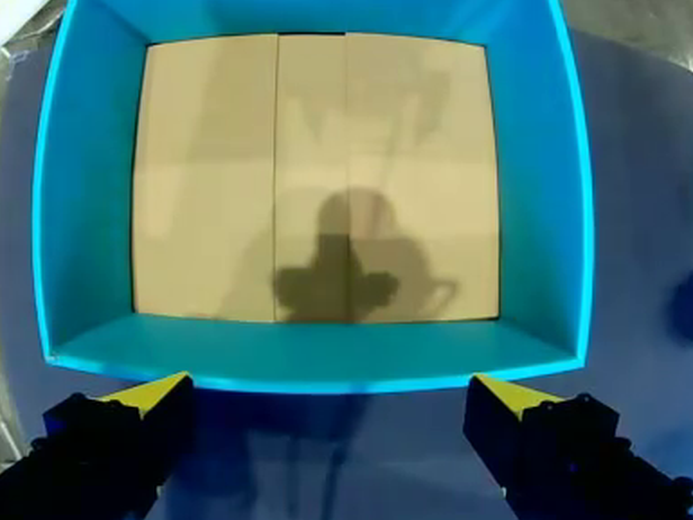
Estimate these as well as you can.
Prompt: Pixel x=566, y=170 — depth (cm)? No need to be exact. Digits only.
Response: 22

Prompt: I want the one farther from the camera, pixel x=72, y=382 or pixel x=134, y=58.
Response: pixel x=72, y=382

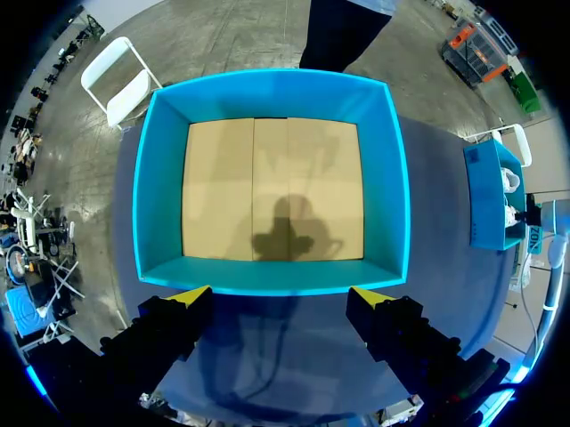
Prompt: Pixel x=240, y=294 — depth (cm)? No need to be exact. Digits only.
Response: 20

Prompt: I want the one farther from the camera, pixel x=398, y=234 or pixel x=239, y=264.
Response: pixel x=239, y=264

